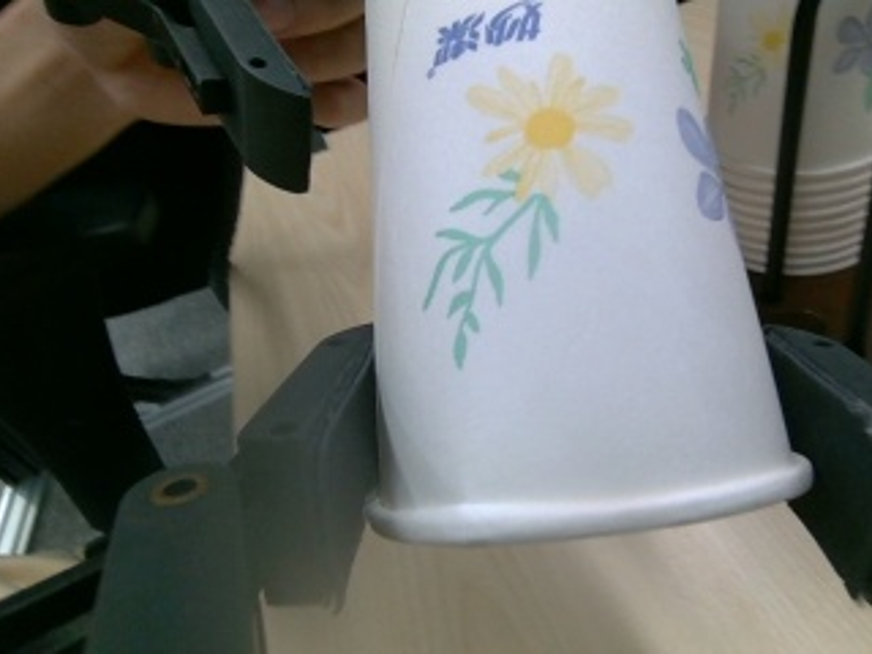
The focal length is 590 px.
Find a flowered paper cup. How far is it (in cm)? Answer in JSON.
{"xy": [584, 421], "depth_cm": 6.0}
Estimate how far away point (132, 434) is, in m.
0.42
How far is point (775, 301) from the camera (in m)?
0.22
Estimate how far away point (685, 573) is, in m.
0.17
